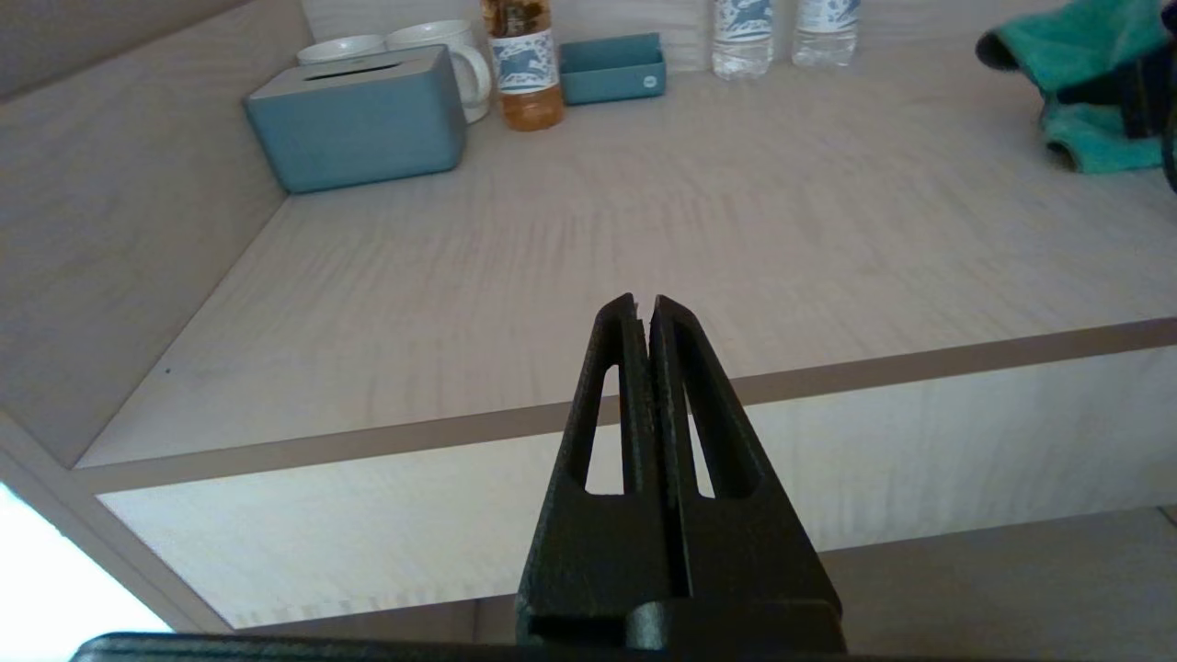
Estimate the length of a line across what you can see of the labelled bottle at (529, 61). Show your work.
Actual size ≈ 6.1 cm
Opposite edges: (494, 67), (557, 57)
Size in the image = √((557 − 494)² + (67 − 57)²) = 64 px
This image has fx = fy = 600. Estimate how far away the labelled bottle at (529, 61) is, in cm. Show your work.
Distance = focal length × actual size / size in the image = 600 × 6.1 / 64 = 57.2 cm
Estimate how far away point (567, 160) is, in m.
0.526
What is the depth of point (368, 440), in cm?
29.0
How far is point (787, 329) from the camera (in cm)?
31.0
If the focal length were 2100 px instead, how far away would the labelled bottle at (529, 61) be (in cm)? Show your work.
Distance = focal length × actual size / size in the image = 2100 × 6.1 / 64 = 200.2 cm
